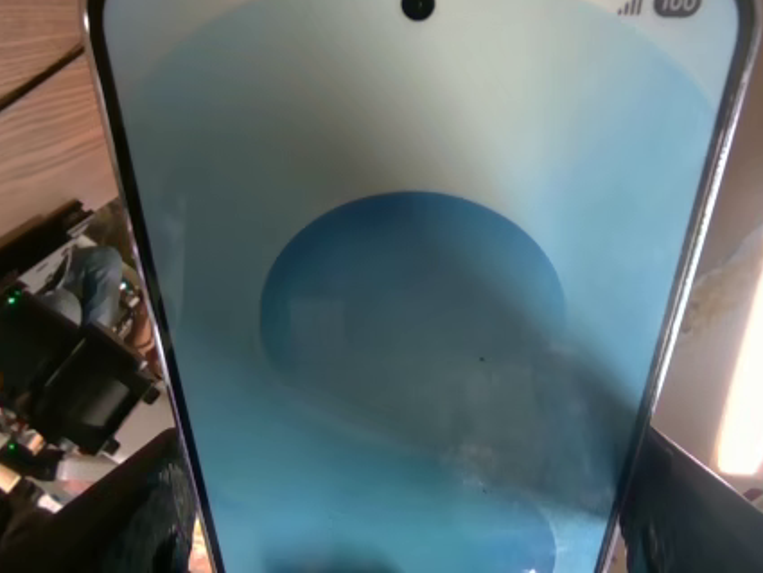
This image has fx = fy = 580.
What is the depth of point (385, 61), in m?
0.064
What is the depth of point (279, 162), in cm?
6.9
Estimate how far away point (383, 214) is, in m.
0.071
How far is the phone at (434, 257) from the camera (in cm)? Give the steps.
Real size ≈ 7.0 cm
Opposite edges: (139, 257), (693, 257)
Size in pixels = 693 - 139 = 554 px
Depth = focal length × real size / size in pixels = 580 × 7.0 / 554 = 7.3 cm
